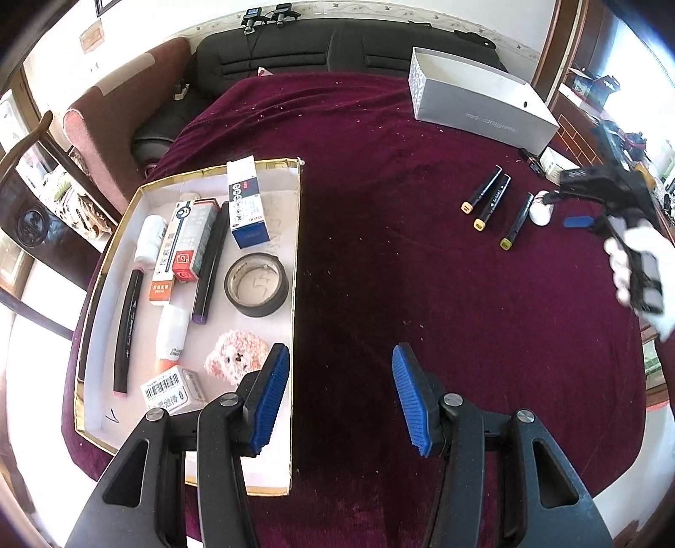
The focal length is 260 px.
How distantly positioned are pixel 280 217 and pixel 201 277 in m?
0.106

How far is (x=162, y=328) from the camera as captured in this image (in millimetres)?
186

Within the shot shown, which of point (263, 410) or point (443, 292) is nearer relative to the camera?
point (263, 410)

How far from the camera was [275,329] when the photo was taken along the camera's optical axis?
8.45 inches

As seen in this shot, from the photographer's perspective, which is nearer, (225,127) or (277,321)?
(277,321)

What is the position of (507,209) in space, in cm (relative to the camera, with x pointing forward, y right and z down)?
(29.0, 23.3, -10.4)

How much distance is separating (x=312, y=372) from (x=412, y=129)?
0.395 metres

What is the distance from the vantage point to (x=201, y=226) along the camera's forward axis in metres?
0.231

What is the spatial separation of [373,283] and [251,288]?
0.113 metres

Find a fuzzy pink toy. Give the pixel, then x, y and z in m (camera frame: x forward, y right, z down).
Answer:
[234,356], at (0.175, -0.077, 0.053)

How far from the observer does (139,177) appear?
968 mm

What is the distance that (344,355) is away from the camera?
20.8 cm

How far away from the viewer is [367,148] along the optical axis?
330mm

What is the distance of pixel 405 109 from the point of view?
0.391 m

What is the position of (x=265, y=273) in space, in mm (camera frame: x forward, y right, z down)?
(238, -69, -11)

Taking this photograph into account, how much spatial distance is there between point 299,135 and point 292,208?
0.162m

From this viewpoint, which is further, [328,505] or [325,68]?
[325,68]

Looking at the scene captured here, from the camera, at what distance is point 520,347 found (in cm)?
20.8
